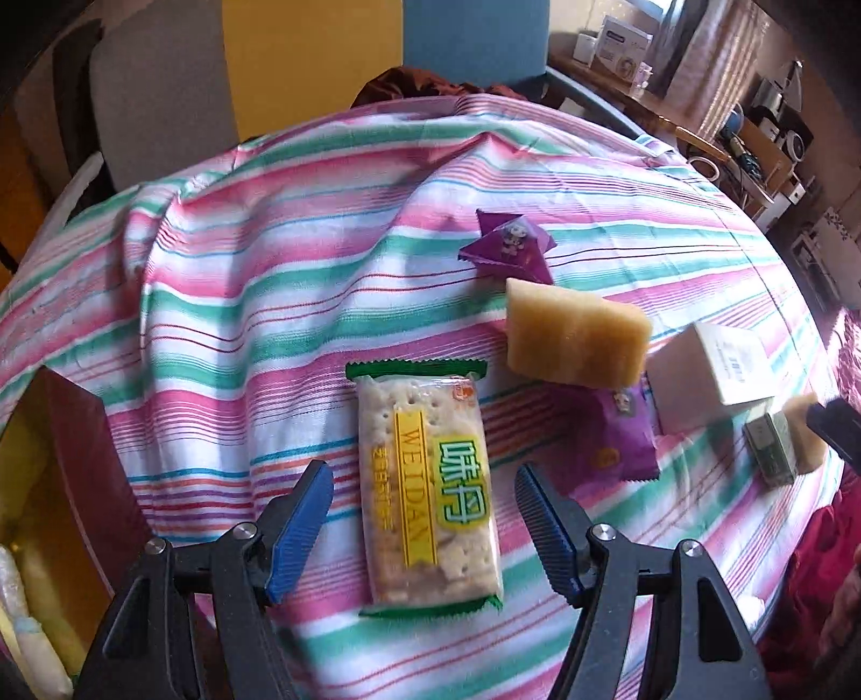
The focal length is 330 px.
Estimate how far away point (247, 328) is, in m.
0.16
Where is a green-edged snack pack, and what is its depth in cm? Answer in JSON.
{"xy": [431, 545], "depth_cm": 10.9}
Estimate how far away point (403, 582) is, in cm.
10.5
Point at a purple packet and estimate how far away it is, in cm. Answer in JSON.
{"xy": [512, 246], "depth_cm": 16.3}
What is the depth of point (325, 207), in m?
0.20
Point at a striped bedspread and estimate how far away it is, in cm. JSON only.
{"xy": [210, 300], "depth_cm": 17.1}
